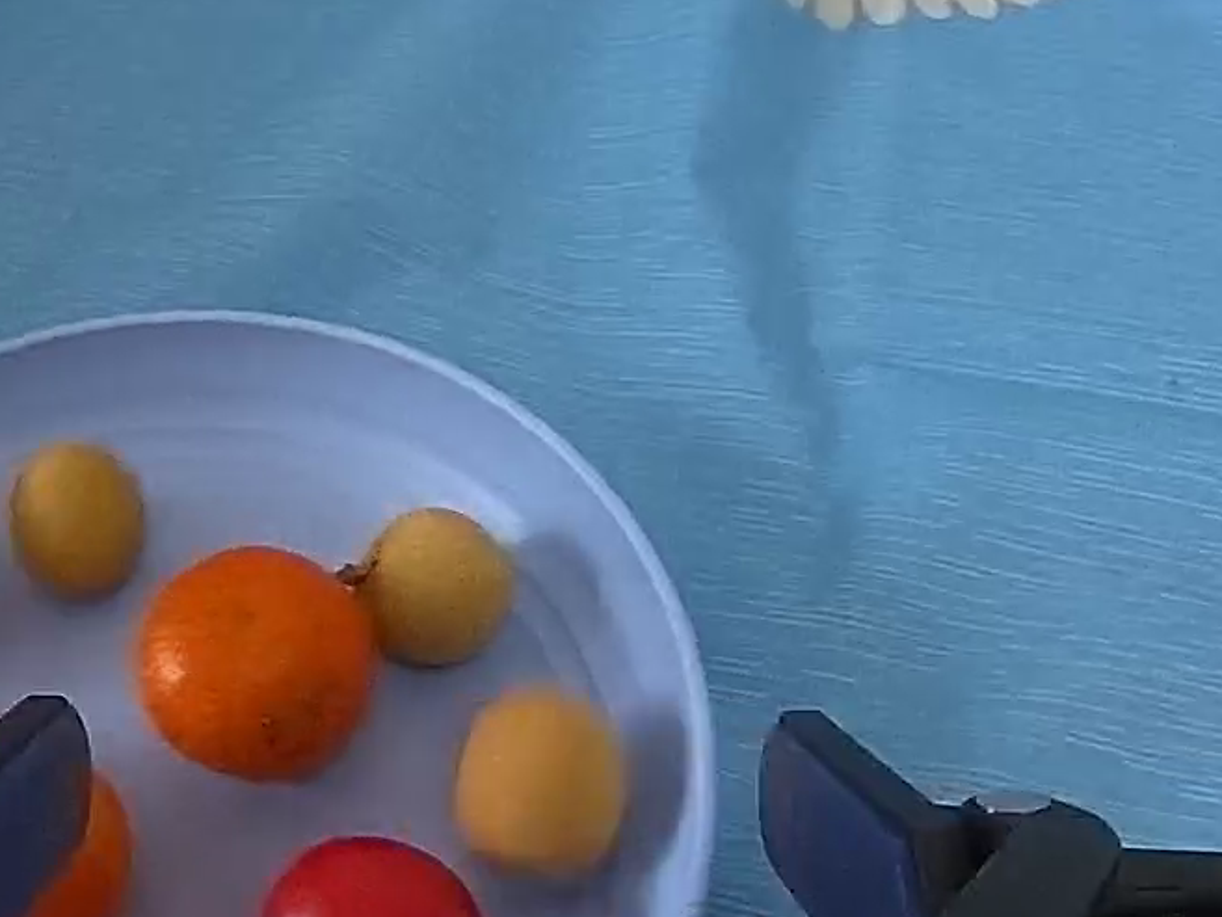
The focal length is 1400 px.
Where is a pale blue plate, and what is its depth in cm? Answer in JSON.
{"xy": [627, 586], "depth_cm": 21.5}
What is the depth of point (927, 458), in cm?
25.1
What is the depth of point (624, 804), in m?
0.196
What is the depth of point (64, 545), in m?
0.241
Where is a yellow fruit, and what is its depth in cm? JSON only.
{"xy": [542, 778], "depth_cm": 19.4}
